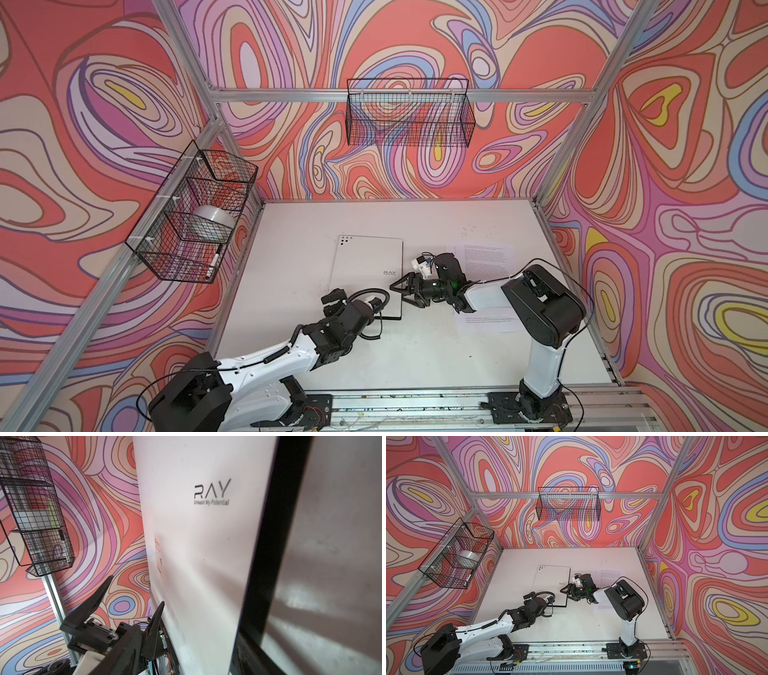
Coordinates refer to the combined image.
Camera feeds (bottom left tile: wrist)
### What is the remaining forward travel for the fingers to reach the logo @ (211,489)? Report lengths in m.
0.032 meters

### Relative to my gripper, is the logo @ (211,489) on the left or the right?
right

